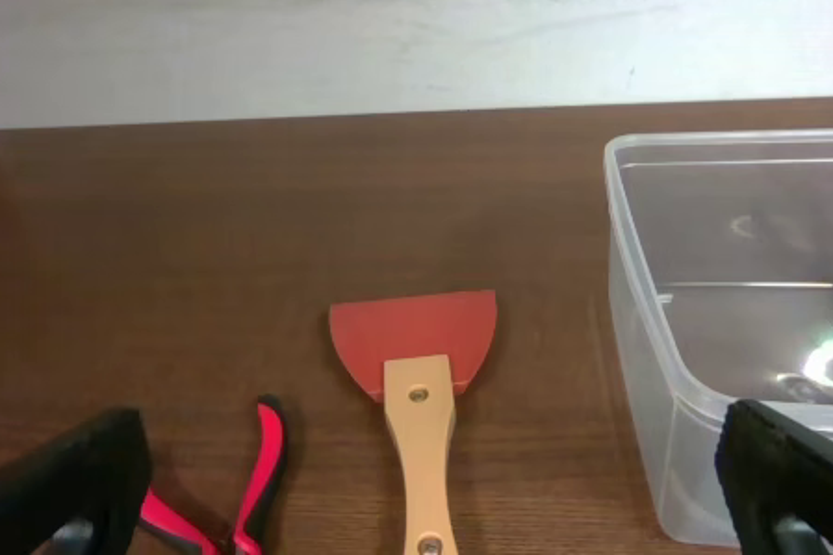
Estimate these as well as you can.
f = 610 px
Which do the jaws come closer to, the pliers at x=162, y=518 or the container at x=763, y=314? Reply in plain English.

Of the pliers at x=162, y=518 and the container at x=763, y=314, the one the claw is nearest to is the pliers.

